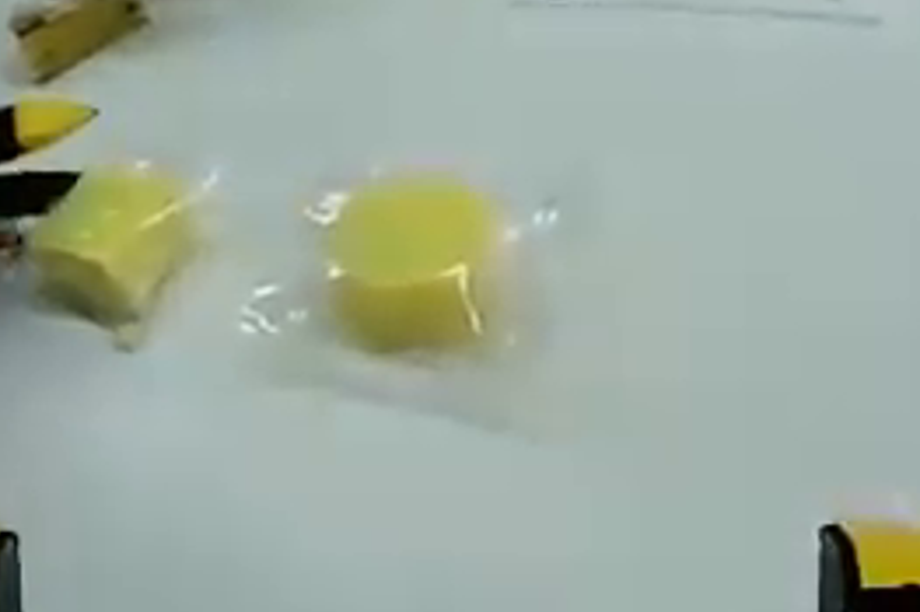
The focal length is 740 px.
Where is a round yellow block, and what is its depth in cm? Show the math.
Location: (418, 243)
Endpoints: (330, 265), (498, 265)
Span in pixels = 498 - 330 = 168 px
Physical span ≈ 7.5 cm
Depth = focal length · physical span / span in pixels = 740 · 7.5 / 168 = 33.0 cm
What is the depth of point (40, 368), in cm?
38.0
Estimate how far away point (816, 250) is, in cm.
31.9
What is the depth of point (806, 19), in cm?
45.9
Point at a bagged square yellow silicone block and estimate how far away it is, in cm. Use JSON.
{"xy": [106, 253], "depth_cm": 37.6}
